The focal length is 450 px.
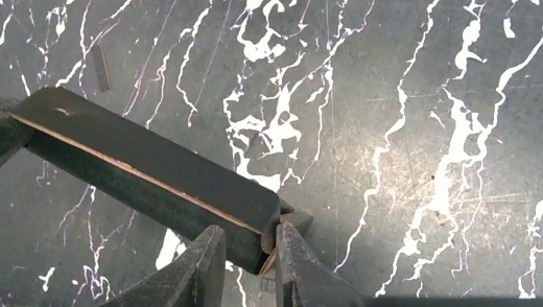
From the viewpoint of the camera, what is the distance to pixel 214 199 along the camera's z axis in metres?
0.171

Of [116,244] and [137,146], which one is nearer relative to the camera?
[137,146]

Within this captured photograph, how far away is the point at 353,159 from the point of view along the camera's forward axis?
0.850 ft

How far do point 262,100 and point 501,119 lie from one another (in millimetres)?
134

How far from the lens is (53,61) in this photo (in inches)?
11.85

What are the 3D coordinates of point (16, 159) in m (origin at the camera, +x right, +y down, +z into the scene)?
(-0.168, 0.004, 0.296)

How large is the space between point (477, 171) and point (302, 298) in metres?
0.196

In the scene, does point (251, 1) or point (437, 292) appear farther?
point (251, 1)

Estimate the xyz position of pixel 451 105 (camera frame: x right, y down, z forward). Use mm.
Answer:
(100, -26, 254)

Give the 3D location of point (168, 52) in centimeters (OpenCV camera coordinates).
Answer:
(-6.4, -6.3, 28.8)

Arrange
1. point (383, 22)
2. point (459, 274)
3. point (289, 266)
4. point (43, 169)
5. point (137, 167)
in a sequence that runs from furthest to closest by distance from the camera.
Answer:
point (43, 169) → point (383, 22) → point (459, 274) → point (137, 167) → point (289, 266)

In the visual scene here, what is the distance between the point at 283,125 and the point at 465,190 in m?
0.108

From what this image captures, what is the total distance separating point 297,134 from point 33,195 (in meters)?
0.175

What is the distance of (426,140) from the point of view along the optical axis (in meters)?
0.253

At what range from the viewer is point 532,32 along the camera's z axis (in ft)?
0.826

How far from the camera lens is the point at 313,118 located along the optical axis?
26.6cm

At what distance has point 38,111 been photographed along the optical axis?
7.66 inches

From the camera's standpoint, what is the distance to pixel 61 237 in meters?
0.284

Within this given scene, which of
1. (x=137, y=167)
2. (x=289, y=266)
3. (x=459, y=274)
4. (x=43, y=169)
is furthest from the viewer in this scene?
(x=43, y=169)

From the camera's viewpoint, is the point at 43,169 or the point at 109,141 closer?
the point at 109,141

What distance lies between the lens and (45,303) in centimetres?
28.0

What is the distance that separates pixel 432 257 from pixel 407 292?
24 mm

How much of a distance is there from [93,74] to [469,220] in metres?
0.244
